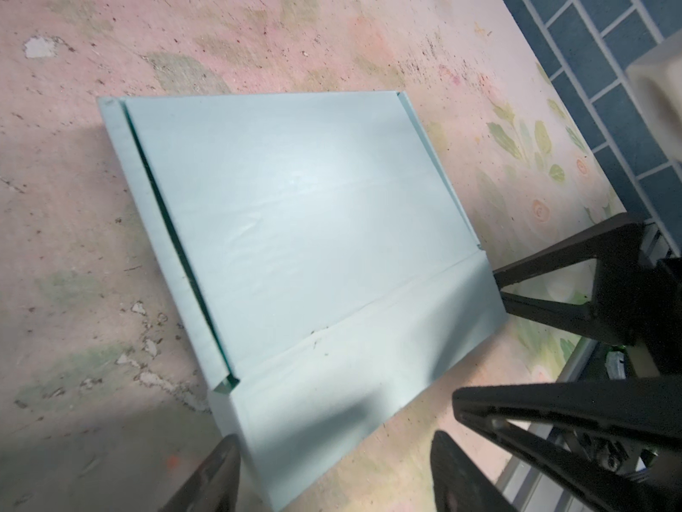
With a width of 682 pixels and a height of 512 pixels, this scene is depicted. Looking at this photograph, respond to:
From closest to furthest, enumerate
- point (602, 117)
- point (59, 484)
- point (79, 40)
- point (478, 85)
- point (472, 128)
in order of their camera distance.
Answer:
1. point (59, 484)
2. point (79, 40)
3. point (472, 128)
4. point (478, 85)
5. point (602, 117)

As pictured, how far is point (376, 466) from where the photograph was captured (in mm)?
141

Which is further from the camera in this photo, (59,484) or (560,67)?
(560,67)

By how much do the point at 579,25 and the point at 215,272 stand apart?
0.608 metres

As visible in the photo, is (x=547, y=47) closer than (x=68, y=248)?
No

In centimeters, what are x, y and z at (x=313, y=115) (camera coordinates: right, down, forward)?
(-1.4, -6.5, 14.9)

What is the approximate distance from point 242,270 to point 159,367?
0.057m

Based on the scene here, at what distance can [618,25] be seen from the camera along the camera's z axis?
42.3 cm

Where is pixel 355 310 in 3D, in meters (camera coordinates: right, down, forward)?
(0.006, 0.022, 0.117)

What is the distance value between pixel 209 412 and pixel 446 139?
10.48 inches

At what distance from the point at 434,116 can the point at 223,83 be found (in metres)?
0.181

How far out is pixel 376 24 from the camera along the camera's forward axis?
276 millimetres

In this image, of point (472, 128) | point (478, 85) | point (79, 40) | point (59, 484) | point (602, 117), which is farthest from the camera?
point (602, 117)

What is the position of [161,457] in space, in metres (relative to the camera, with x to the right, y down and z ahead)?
(-0.071, 0.074, 0.105)

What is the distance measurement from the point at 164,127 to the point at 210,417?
110 mm

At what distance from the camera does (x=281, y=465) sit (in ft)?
0.282

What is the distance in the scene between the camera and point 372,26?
27.2 cm

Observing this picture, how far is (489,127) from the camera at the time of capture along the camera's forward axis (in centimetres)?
31.3

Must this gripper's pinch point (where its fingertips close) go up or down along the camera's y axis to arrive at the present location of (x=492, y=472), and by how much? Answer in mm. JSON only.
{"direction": "down", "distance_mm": 68}

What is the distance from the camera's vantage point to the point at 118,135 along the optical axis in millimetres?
102

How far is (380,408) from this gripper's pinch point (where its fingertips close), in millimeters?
28

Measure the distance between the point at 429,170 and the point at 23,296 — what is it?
0.196m

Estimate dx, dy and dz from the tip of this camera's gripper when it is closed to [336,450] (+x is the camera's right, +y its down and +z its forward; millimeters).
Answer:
(2, 6, 7)

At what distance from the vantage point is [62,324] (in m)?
0.106

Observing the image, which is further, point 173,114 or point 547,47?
point 547,47

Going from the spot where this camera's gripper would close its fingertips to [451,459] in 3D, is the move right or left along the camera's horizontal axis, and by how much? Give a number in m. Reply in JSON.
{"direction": "right", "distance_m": 0.033}

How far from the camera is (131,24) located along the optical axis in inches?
6.47
